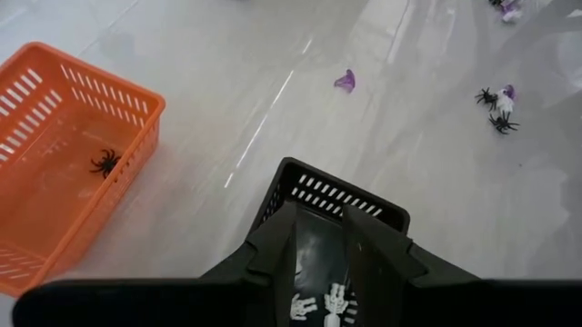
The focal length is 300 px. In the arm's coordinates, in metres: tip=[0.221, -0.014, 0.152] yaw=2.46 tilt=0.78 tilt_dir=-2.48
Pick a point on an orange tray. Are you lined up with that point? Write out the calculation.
Orange tray: pixel (75, 112)
Going straight down, the gripper lands at: (265, 260)
Offset right in the picture ≈ -0.174 m
Offset up in the picture ≈ 0.121 m
Picture right, in the arm's axes = (cos(yaw), sin(yaw)) = (cos(2.46), sin(2.46)) = (-0.777, 0.630)
Picture up, in the arm's axes = (-sin(yaw), cos(yaw)) = (-0.630, -0.777)
Move = offset right × picture right + offset up × picture up = -0.174 × (-0.777, 0.630) + 0.121 × (-0.630, -0.777) = (0.059, -0.204) m
Goal = tip + move = (0.221, -0.014) + (0.059, -0.204) = (0.280, -0.218) m
Length of the move = √(0.059² + (-0.204)²) = 0.212 m
Lined up (within 0.02 m)? 0.212 ≥ 0.02, so no
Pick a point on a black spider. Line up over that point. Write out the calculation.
Black spider: pixel (107, 162)
Going straight down, the gripper lands at: (265, 260)
Offset right in the picture ≈ -0.138 m
Offset up in the picture ≈ 0.076 m
Picture right, in the arm's axes = (cos(yaw), sin(yaw)) = (cos(2.46), sin(2.46)) = (-0.777, 0.630)
Picture up, in the arm's axes = (-sin(yaw), cos(yaw)) = (-0.630, -0.777)
Move = offset right × picture right + offset up × picture up = -0.138 × (-0.777, 0.630) + 0.076 × (-0.630, -0.777) = (0.059, -0.146) m
Goal = tip + move = (0.221, -0.014) + (0.059, -0.146) = (0.280, -0.160) m
Length of the move = √(0.059² + (-0.146)²) = 0.157 m
Lined up already (within 0.02 m)? 0.157 ≥ 0.02, so no
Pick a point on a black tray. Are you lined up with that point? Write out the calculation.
Black tray: pixel (304, 185)
Going straight down, the gripper lands at: (265, 260)
Offset right in the picture ≈ 0.027 m
Offset up in the picture ≈ 0.058 m
Picture right, in the arm's axes = (cos(yaw), sin(yaw)) = (cos(2.46), sin(2.46)) = (-0.777, 0.630)
Picture up, in the arm's axes = (-sin(yaw), cos(yaw)) = (-0.630, -0.777)
Move = offset right × picture right + offset up × picture up = 0.027 × (-0.777, 0.630) + 0.058 × (-0.630, -0.777) = (-0.058, -0.028) m
Goal = tip + move = (0.221, -0.014) + (-0.058, -0.028) = (0.163, -0.042) m
Length of the move = √((-0.058)² + (-0.028)²) = 0.064 m
Lined up (within 0.02 m)? 0.064 ≥ 0.02, so no
